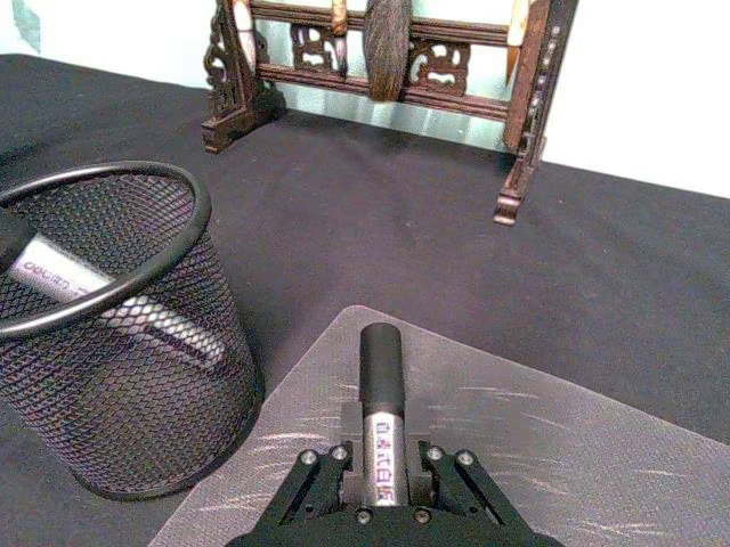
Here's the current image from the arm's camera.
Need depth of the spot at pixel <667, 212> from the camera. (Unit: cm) Somewhere near 29.7 cm.
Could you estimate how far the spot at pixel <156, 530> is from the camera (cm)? Roughly 16.0 cm.
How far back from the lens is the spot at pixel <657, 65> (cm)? That's 28.7 cm.
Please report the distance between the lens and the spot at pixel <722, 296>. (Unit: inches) The camera is 9.4 in from the spot at pixel <722, 296>.
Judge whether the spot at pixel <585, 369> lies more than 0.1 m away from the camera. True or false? true
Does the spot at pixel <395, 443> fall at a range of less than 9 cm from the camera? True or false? false
